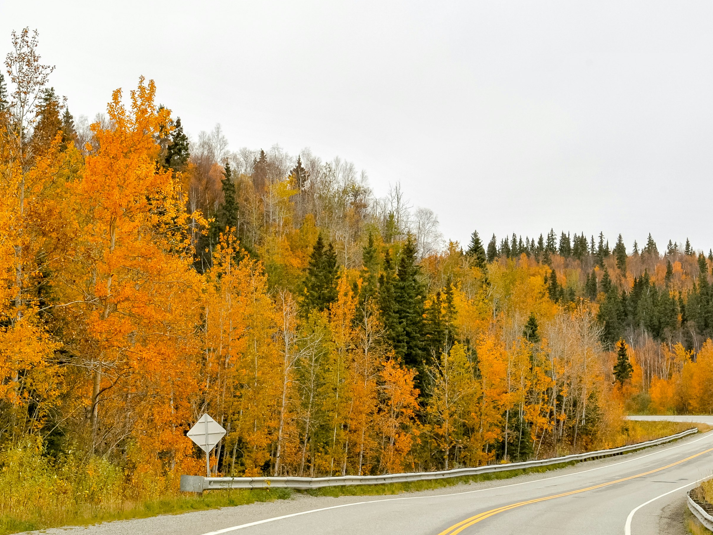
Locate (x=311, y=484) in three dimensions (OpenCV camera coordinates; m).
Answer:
(-1.52, 7.39, 24.62)

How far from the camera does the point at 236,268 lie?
4108cm

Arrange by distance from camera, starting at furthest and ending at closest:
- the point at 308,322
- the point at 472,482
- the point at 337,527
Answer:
1. the point at 308,322
2. the point at 472,482
3. the point at 337,527

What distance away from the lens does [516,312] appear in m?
68.0

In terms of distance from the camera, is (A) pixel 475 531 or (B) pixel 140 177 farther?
(B) pixel 140 177

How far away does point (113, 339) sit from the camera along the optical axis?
21.0m

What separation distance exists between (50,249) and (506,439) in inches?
1427

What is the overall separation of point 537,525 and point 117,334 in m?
12.5

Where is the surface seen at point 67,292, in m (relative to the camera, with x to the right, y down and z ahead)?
(-9.36, 0.83, 23.77)

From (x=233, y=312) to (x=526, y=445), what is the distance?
1071 inches

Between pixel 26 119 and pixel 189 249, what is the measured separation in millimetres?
6791

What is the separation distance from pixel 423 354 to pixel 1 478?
41855 millimetres

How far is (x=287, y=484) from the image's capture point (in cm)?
2359

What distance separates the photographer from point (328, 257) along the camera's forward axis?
199ft

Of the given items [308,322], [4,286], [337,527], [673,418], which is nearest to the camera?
[337,527]

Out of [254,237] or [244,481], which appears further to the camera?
[254,237]

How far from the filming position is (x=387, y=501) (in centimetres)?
2321

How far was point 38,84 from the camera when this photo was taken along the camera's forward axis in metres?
23.2

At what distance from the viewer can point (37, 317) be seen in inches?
849

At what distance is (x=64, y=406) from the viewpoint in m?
23.6

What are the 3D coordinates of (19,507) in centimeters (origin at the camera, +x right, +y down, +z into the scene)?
(-643, 459, 1382)

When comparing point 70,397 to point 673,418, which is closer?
point 70,397

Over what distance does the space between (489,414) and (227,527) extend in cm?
3918
